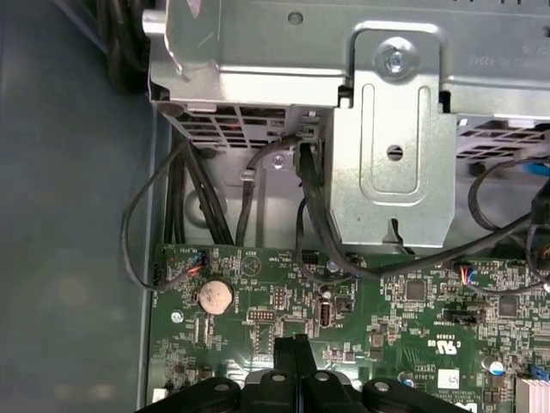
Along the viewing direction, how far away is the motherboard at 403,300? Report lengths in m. Looks like 0.210 m.
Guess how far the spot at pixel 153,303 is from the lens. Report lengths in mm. About 210 mm from the camera.
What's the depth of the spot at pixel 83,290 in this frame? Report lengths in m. 0.139 m or so.
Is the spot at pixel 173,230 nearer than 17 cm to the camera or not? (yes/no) No.
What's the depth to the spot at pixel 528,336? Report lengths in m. It's 0.209 m away.
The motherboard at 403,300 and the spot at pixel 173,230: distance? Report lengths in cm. Roughly 15.4 cm in a straight line.
